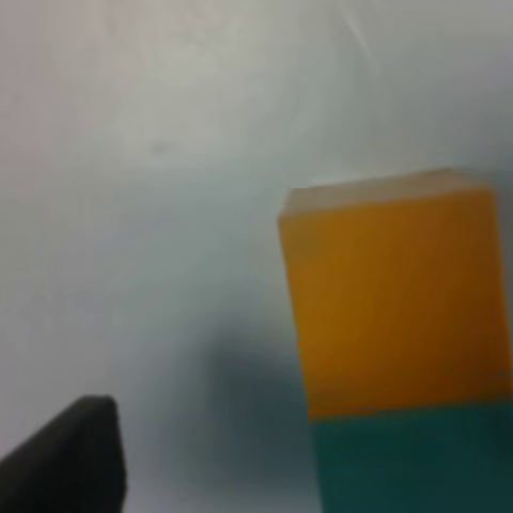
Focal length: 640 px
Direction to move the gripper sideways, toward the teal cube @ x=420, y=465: right.
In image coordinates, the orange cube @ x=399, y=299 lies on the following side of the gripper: right.
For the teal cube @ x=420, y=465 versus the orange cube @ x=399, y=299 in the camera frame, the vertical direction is down.
